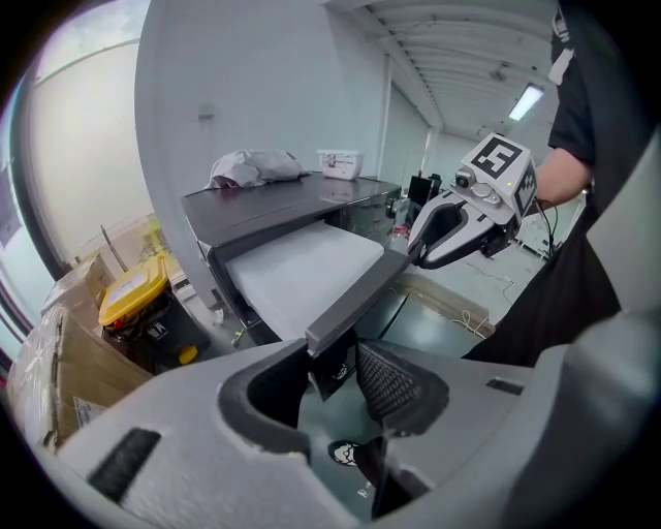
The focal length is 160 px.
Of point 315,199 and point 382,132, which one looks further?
point 382,132

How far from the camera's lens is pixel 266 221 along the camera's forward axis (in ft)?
0.63

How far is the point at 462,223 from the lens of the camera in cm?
16.3

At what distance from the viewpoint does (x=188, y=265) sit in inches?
30.70

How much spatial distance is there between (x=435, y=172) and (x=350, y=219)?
5.64 meters

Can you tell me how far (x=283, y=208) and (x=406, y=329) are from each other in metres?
1.20

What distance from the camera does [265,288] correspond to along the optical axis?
0.13 m

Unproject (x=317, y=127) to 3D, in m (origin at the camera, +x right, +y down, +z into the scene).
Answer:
(-0.092, -1.102, 1.032)

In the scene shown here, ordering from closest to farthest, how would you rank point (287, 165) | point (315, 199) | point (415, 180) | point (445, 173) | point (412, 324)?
point (315, 199) → point (287, 165) → point (412, 324) → point (415, 180) → point (445, 173)

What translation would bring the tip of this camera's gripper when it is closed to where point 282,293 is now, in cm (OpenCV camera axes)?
(-4.8, -2.6, 2.0)

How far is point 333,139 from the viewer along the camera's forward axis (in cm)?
120.6

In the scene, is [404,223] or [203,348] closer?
[203,348]

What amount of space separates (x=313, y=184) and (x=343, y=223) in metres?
0.21

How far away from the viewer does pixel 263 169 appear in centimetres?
38.6

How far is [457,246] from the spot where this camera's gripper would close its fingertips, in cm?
17.7

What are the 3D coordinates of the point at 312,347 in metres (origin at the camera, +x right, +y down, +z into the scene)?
(-0.011, 0.055, 0.093)

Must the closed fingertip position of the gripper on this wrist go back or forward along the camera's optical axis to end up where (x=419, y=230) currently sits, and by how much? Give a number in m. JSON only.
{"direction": "forward", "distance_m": 0.087}

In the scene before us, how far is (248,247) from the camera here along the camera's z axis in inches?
6.96

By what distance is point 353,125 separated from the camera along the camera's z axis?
1286 mm

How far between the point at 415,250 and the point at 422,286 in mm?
1538

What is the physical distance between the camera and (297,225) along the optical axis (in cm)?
23.0

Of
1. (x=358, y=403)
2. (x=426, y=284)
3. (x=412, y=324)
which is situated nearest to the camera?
(x=358, y=403)

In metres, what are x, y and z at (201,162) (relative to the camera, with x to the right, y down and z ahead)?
(-0.691, -0.545, 0.618)

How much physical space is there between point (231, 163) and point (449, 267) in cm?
237.6

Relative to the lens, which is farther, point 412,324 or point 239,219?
point 412,324

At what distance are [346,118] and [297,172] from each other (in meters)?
1.36

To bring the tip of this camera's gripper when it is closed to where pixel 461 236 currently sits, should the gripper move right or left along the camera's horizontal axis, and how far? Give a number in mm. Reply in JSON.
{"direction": "right", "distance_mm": 160}
